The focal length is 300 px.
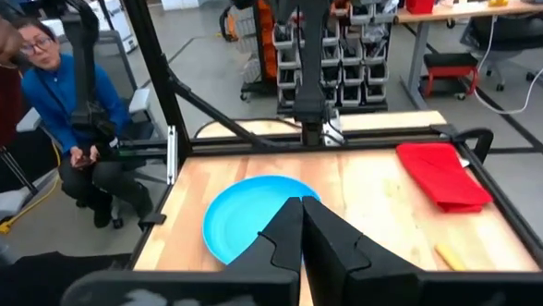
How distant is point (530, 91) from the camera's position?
244.9 cm

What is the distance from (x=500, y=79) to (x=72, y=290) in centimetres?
335.9

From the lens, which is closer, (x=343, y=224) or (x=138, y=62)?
(x=343, y=224)

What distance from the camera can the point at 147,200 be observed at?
1.777 meters

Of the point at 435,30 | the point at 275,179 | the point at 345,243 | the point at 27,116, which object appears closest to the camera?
the point at 345,243

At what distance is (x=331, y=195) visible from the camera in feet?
2.176

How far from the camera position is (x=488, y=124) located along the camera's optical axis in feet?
7.113

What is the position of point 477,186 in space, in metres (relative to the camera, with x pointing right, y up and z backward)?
(0.429, -0.069, -0.613)

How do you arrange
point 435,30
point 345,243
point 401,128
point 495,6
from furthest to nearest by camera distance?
point 435,30, point 495,6, point 401,128, point 345,243

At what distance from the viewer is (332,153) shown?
0.781 metres

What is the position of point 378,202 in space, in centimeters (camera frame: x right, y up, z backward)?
(22.7, -10.6, -63.1)

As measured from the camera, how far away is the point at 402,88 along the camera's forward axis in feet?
8.831

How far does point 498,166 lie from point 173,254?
201.6cm

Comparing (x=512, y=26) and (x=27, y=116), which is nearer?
(x=27, y=116)

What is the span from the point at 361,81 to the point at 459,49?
1357mm

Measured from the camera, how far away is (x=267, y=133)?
870 millimetres

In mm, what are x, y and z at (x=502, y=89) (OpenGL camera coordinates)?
(1987, 546, -2540)

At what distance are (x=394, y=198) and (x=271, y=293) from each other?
661mm

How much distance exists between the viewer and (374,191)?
0.656 m

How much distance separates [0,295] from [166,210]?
44.0 centimetres

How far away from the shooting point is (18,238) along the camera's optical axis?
180.9cm

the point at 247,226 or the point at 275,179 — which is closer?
the point at 247,226

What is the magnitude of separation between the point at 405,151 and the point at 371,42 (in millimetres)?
1591
